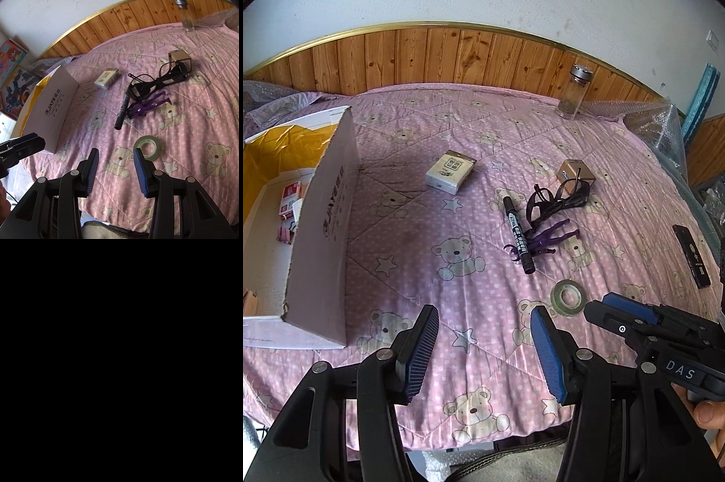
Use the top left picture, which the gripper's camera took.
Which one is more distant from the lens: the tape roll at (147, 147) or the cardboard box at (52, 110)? The cardboard box
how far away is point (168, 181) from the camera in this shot 6.5 centimetres
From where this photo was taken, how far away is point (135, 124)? 23.0 centimetres
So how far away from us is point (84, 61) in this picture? 58.6 centimetres
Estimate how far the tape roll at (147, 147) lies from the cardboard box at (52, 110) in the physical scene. 29.6 centimetres
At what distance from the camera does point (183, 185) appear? 6.4 centimetres
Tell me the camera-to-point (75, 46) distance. 65.9 centimetres
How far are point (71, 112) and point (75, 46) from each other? 60.8 centimetres
